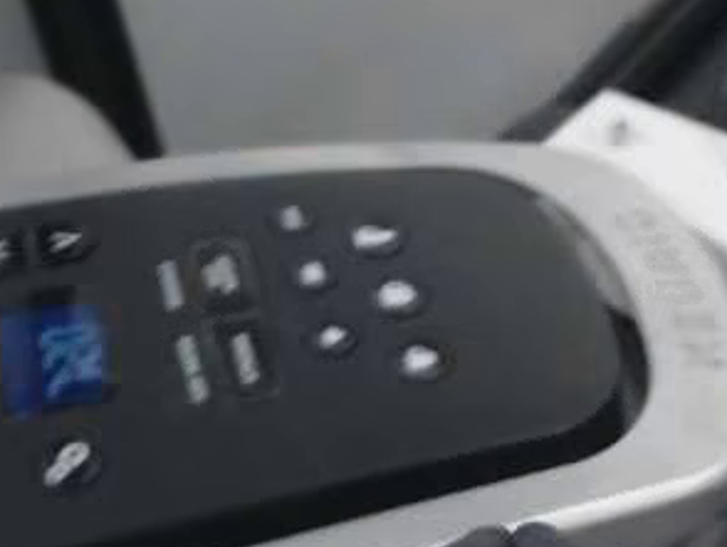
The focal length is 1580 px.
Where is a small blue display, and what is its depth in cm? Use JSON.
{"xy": [50, 340], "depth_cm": 26.4}
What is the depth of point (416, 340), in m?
0.269
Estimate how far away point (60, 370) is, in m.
0.260
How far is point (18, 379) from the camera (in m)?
0.259
